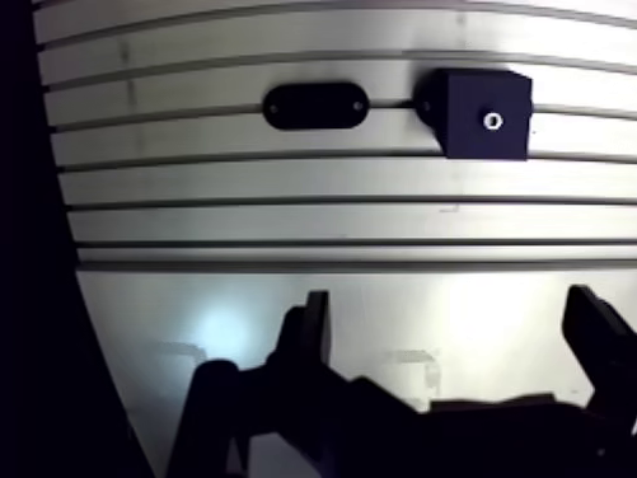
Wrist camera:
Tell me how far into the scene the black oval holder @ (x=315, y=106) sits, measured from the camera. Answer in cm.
45.1
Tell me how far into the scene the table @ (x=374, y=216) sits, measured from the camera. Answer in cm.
51.9
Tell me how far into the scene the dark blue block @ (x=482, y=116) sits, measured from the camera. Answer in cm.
39.8
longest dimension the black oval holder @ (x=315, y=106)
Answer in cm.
10.6
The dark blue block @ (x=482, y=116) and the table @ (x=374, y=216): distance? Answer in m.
0.170
